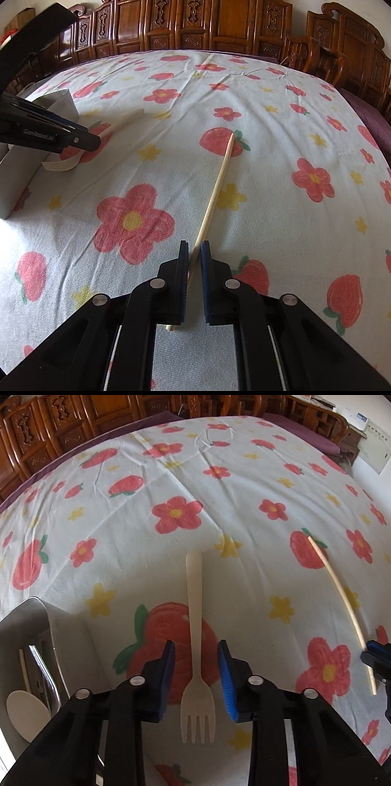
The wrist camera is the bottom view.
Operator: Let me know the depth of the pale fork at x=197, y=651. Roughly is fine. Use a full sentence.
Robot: The distance between the lens and the pale fork at x=197, y=651 is 0.13m.
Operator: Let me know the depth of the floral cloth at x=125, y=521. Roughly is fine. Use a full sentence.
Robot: The distance between the lens and the floral cloth at x=125, y=521 is 0.18m.
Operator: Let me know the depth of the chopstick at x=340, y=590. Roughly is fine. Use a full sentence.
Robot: The distance between the lens and the chopstick at x=340, y=590 is 0.15m.
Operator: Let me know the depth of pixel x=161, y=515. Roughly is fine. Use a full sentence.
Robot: The distance between the lens and pixel x=161, y=515 is 0.18m.
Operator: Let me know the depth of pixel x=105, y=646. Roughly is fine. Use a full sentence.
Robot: The distance between the lens and pixel x=105, y=646 is 0.13m.
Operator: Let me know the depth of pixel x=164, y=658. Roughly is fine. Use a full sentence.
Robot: The distance between the lens and pixel x=164, y=658 is 0.10m.
